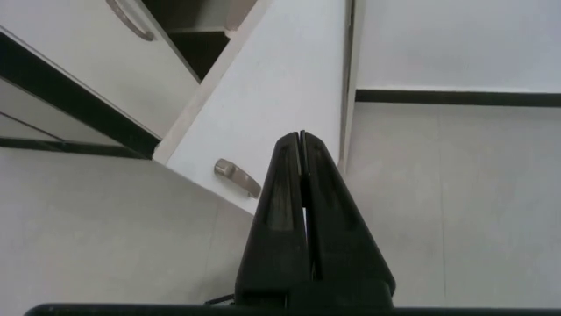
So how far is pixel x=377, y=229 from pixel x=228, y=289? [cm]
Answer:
51.0
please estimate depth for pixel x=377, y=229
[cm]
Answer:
86.9
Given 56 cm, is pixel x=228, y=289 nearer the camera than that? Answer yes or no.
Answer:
no
